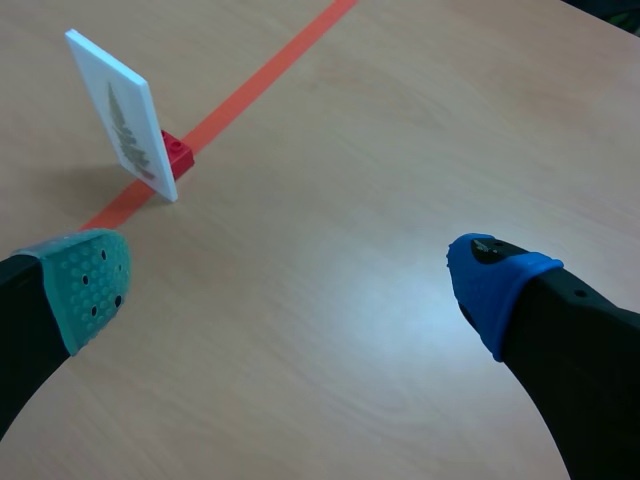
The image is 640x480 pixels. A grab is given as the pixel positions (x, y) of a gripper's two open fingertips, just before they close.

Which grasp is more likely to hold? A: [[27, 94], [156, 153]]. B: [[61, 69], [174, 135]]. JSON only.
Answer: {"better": "B", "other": "slips"}

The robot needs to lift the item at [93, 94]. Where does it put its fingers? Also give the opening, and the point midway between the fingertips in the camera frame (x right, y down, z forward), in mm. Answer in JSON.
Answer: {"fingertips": [[90, 117], [146, 77]], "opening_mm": 44, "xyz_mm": [-127, -87, 238]}

